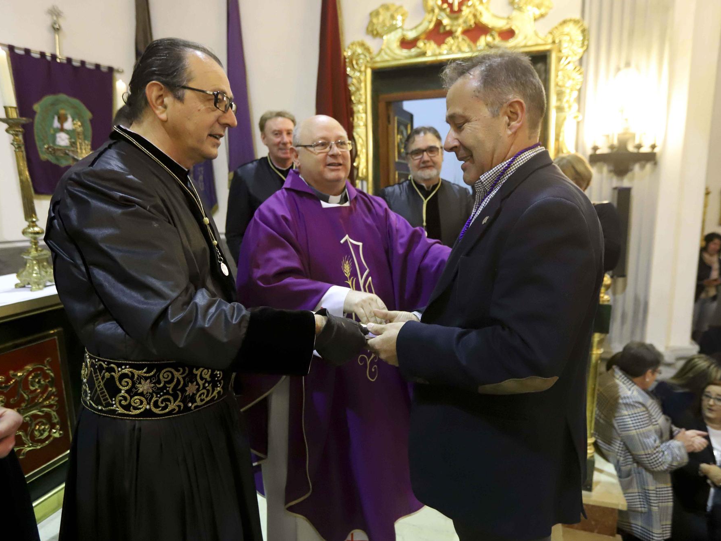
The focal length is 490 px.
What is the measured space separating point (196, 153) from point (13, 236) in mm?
4190

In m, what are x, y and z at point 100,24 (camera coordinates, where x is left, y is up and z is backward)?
(2.65, 2.51, -5.16)

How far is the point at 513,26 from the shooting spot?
414 cm

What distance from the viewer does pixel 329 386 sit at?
187cm

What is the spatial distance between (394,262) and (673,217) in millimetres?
3039

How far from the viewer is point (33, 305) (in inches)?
94.5

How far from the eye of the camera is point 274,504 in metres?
2.04

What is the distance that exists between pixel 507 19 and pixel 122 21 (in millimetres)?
3967

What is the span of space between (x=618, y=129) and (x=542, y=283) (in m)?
3.45

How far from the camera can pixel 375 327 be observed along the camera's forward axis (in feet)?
4.76

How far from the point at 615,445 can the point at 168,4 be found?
227 inches

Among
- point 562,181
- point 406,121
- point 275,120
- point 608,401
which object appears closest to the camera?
point 562,181

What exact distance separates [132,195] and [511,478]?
1.16 metres

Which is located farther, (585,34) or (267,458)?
(585,34)

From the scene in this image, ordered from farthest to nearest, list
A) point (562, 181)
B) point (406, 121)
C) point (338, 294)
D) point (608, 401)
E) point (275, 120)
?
point (406, 121)
point (275, 120)
point (608, 401)
point (338, 294)
point (562, 181)

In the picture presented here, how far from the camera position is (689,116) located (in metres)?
3.84

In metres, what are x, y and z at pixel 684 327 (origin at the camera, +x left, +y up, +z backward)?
(-2.76, -0.49, -4.11)

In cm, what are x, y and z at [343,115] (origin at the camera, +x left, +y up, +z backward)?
(16, 149, -475)

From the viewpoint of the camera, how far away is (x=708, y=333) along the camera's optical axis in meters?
4.49

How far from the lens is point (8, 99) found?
219 cm

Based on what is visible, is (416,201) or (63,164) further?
(63,164)

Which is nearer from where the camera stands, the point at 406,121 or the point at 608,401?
the point at 608,401

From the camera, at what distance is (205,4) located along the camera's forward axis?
5.18 m
